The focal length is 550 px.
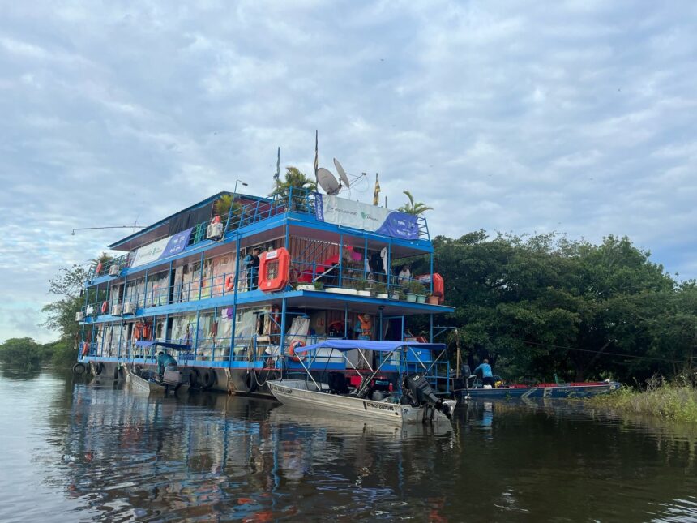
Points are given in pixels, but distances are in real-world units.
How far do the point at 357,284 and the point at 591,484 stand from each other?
1329cm

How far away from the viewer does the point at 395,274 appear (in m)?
30.7

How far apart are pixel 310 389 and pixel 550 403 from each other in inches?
449

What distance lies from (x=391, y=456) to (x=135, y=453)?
4570 millimetres

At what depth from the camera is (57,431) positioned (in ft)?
40.0

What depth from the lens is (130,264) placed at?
34.6 meters

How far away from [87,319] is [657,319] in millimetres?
36119

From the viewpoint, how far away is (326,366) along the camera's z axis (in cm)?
1986

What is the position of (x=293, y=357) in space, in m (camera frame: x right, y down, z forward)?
(-1.95, 3.42, 19.64)

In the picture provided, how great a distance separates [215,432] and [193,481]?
15.4 ft

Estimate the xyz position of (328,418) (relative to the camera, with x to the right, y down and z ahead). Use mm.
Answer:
(-562, 4447, 15547)

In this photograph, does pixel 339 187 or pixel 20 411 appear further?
pixel 339 187

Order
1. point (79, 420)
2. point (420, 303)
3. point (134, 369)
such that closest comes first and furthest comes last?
point (79, 420), point (420, 303), point (134, 369)

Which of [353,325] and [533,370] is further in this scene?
[533,370]

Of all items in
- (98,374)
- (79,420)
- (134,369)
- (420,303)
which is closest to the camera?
(79,420)

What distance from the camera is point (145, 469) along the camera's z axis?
855cm

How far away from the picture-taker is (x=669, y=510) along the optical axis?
7156mm

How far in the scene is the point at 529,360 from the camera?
28609 millimetres

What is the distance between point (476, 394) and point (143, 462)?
1802 cm

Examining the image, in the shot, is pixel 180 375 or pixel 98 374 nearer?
pixel 180 375

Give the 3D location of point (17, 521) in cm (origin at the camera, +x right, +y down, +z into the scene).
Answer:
(-369, 290, 613)

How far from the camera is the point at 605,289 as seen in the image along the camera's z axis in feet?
102

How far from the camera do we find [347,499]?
23.4 ft
